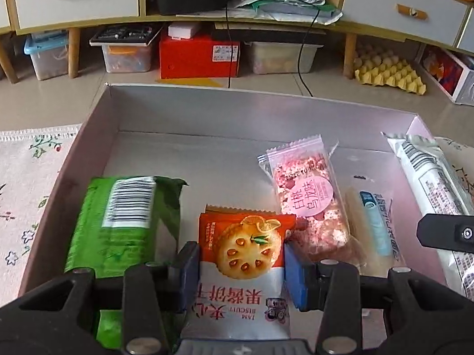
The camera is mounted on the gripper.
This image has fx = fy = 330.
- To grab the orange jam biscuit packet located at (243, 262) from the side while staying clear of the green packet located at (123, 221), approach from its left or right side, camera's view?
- right
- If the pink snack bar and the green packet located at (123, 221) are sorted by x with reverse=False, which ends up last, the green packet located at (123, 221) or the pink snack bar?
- the pink snack bar
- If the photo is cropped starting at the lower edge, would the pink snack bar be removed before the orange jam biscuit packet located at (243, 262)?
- no
